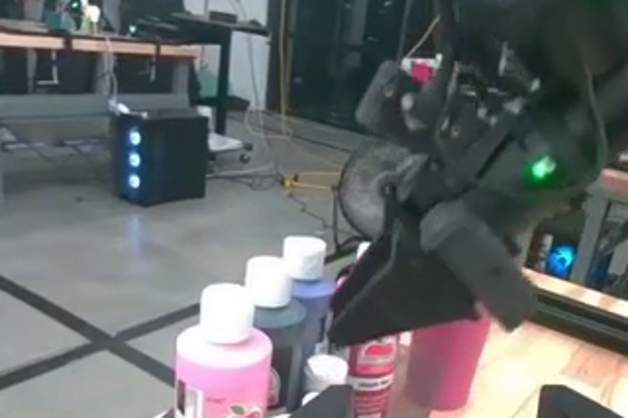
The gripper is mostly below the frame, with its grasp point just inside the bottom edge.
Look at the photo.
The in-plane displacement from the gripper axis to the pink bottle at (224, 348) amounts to 100 mm left and 81 mm down.
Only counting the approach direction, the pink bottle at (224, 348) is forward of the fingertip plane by 199 mm.
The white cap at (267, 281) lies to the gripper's left.
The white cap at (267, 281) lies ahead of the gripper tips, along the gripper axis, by 255 mm.
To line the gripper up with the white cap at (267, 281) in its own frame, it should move 88 mm left and 64 mm down.
